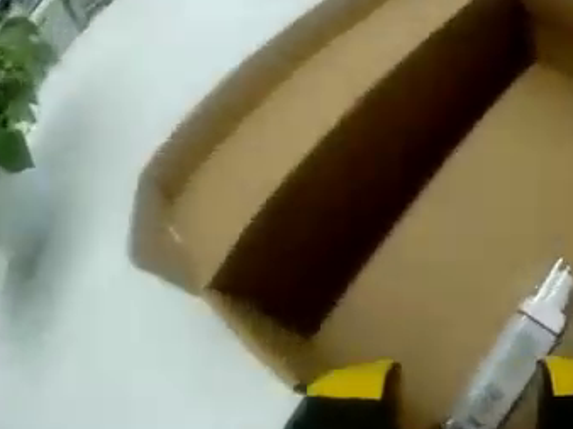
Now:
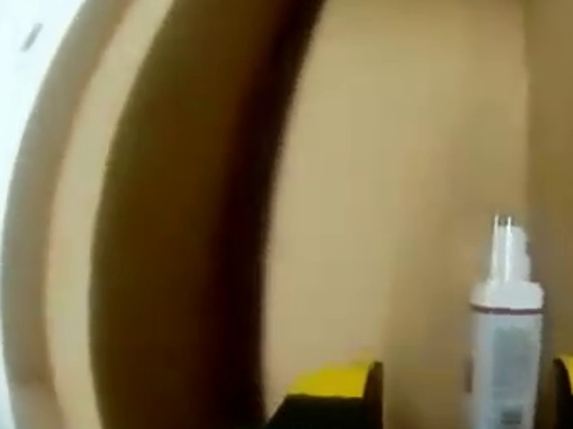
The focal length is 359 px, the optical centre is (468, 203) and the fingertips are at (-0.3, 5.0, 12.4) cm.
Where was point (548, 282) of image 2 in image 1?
[572, 320]
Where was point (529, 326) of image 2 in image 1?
[543, 340]
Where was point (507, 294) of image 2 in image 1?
[541, 310]
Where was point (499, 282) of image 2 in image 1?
[540, 300]
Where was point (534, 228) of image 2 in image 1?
out of view
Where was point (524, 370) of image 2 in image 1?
[521, 367]
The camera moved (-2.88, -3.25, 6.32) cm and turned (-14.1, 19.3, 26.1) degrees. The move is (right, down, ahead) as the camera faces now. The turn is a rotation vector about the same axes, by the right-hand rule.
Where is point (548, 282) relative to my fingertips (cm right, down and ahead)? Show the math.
Match in image 1: (572, 320)
Lens distortion: small
Corrected for the turn = (572, 320) rotated by (14.1, -19.3, -26.1) degrees = (468, 200)
Parallax in y = 200 - 282 = -82 px
Pixels from centre = 200 - 203 = -3 px
Depth = (focal length × move down - pixels from centre × move ahead) / parallax = (359 × (-3.25) - (-3) × 6.32) / (-82) = (-1166.75 - (-18.96)) / (-82) = -1147.79 / (-82) = 14.0 cm
Right of the camera = (x - centre x) × depth / focal length = (548 - 468) × 14.0 / 359 = 3.1 cm
Down from the camera = (y - centre y) × depth / focal length = (282 - 203) × 14.0 / 359 = 3.1 cm
Offset = (right, down, depth) - fingertips = (3.1, 3.1, 14.0) - (-0.3, 5.0, 12.4) = (3.4, -1.9, 1.6) cm
Would closing now pinch that exact spot? no
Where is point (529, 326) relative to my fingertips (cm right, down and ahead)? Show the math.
Match in image 1: (543, 340)
Lens distortion: small
Corrected for the turn = (543, 340) rotated by (14.1, -19.3, -26.1) degrees = (453, 229)
Parallax in y = 229 - 326 = -97 px
Pixels from centre = 229 - 203 = 26 px
Depth = (focal length × move down - pixels from centre × move ahead) / parallax = (359 × (-3.25) - 26 × 6.32) / (-97) = (-1166.75 - 164.32) / (-97) = -1331.07 / (-97) = 13.7 cm
Right of the camera ≈ 2.4 cm
Down from the camera ≈ 4.9 cm
Offset = (right, down, depth) - fingertips = (2.4, 4.9, 13.7) - (-0.3, 5.0, 12.4) = (2.7, -0.1, 1.3) cm
Would closing now pinch that exact spot? maybe
